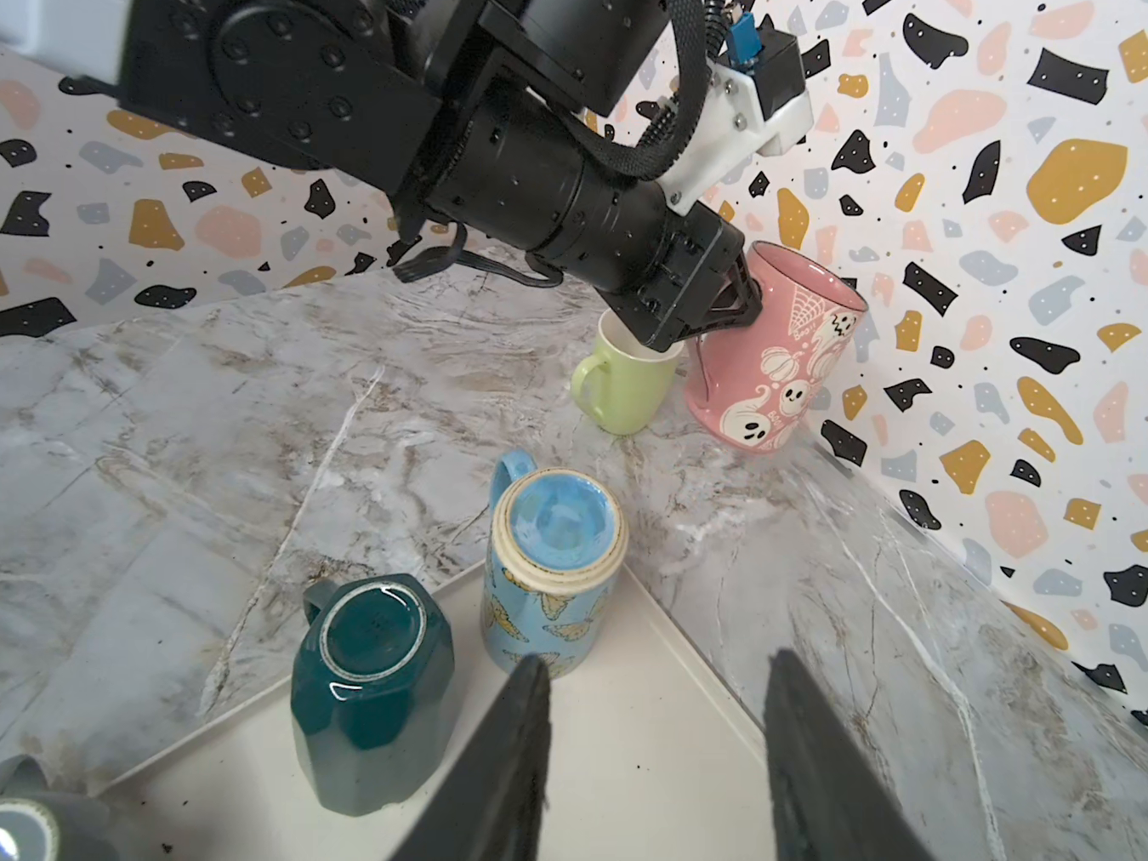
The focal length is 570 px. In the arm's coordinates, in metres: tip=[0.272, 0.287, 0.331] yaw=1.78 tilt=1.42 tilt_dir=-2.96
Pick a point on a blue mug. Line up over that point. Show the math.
Blue mug: pixel (555, 556)
Spot straight below the gripper: below the image
Gap right in the image ≈ -0.012 m
Gap up in the image ≈ 0.158 m
Image right, in the arm's axes = (cos(yaw), sin(yaw)) = (cos(1.78), sin(1.78)) = (-0.208, 0.978)
Image up, in the arm's axes = (-sin(yaw), cos(yaw)) = (-0.978, -0.208)
Move = gap right × image right + gap up × image up = -0.012 × (-0.208, 0.978) + 0.158 × (-0.978, -0.208) = (-0.152, -0.045) m
Goal = tip + move = (0.272, 0.287) + (-0.152, -0.045) = (0.120, 0.242) m
Distance to move = √((-0.152)² + (-0.045)²) = 0.159 m
Lined up already (within 0.02 m)? 0.159 ≥ 0.02, so no
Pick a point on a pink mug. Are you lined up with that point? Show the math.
Pink mug: pixel (759, 368)
Spot straight below the gripper: below the image
Gap right in the image ≈ 0.096 m
Gap up in the image ≈ 0.249 m
Image right, in the arm's axes = (cos(yaw), sin(yaw)) = (cos(1.78), sin(1.78)) = (-0.208, 0.978)
Image up, in the arm's axes = (-sin(yaw), cos(yaw)) = (-0.978, -0.208)
Move = gap right × image right + gap up × image up = 0.096 × (-0.208, 0.978) + 0.249 × (-0.978, -0.208) = (-0.263, 0.042) m
Goal = tip + move = (0.272, 0.287) + (-0.263, 0.042) = (0.009, 0.329) m
Distance to move = √((-0.263)² + 0.042²) = 0.266 m
Lined up (within 0.02 m)? 0.266 ≥ 0.02, so no
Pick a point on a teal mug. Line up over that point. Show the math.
Teal mug: pixel (374, 712)
Spot straight below the gripper: below the image
Gap right in the image ≈ -0.082 m
Gap up in the image ≈ 0.079 m
Image right, in the arm's axes = (cos(yaw), sin(yaw)) = (cos(1.78), sin(1.78)) = (-0.208, 0.978)
Image up, in the arm's axes = (-sin(yaw), cos(yaw)) = (-0.978, -0.208)
Move = gap right × image right + gap up × image up = -0.082 × (-0.208, 0.978) + 0.079 × (-0.978, -0.208) = (-0.060, -0.097) m
Goal = tip + move = (0.272, 0.287) + (-0.060, -0.097) = (0.212, 0.190) m
Distance to move = √((-0.060)² + (-0.097)²) = 0.114 m
Lined up already (within 0.02 m)? 0.114 ≥ 0.02, so no
